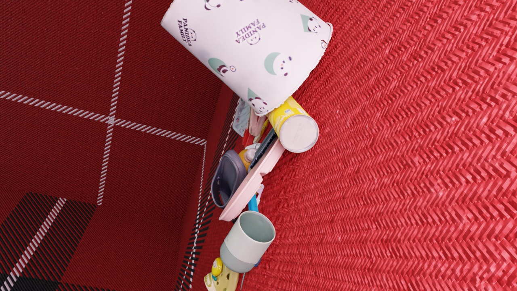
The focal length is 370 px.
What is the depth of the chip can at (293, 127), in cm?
72.4
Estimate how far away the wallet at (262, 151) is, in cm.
81.3
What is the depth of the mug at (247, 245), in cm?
76.3
